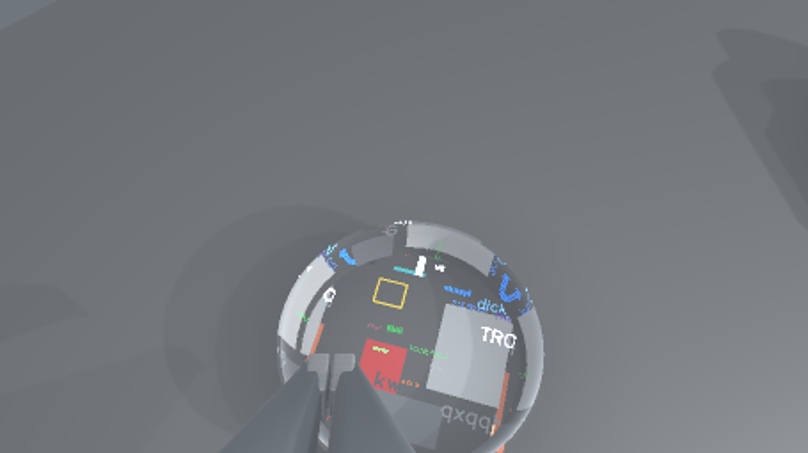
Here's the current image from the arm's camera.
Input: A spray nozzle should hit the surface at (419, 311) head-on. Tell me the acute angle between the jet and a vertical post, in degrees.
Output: 0°
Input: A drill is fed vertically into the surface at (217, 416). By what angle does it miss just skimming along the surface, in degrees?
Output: 90°
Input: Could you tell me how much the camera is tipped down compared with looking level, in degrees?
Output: 60°
